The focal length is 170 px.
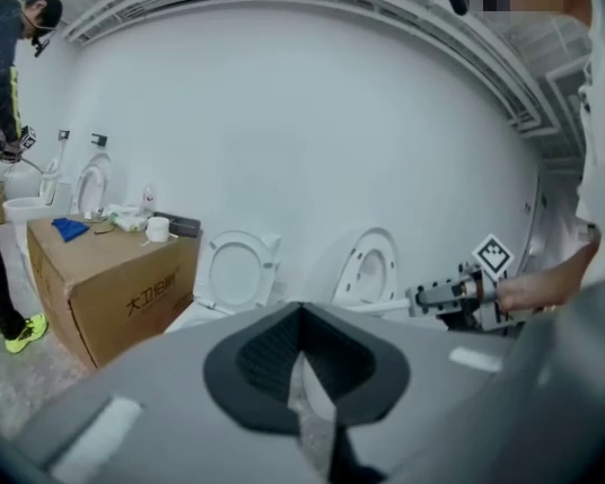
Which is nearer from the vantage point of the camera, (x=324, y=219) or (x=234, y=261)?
(x=234, y=261)

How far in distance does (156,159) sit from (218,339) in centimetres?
147.2

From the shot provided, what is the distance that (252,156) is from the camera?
93.9cm

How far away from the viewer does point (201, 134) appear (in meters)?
0.893

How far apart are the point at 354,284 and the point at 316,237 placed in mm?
365

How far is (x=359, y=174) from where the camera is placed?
983 mm

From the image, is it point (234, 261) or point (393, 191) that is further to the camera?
point (393, 191)

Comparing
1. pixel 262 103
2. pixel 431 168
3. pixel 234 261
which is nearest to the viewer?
pixel 234 261

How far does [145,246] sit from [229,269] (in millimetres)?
419

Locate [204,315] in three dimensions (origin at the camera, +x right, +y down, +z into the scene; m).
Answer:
(-0.476, 0.372, 0.749)

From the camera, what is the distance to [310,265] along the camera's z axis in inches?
43.63

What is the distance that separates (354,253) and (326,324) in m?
0.896

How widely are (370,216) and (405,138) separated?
1.986ft

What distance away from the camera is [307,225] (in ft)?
3.428

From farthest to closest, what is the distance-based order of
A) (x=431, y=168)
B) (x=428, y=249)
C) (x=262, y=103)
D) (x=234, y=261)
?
(x=428, y=249)
(x=431, y=168)
(x=262, y=103)
(x=234, y=261)

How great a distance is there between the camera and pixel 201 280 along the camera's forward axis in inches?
30.00

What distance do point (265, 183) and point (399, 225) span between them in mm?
914

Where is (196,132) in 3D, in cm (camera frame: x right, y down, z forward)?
(-71.2, -72.1, 88.7)

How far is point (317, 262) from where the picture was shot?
43.45 inches

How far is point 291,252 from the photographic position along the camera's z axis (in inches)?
42.61

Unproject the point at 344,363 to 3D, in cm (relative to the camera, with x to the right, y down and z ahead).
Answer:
(2.1, 6.0, 7.4)

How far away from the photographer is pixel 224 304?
79.2 cm

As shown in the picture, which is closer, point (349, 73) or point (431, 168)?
point (349, 73)
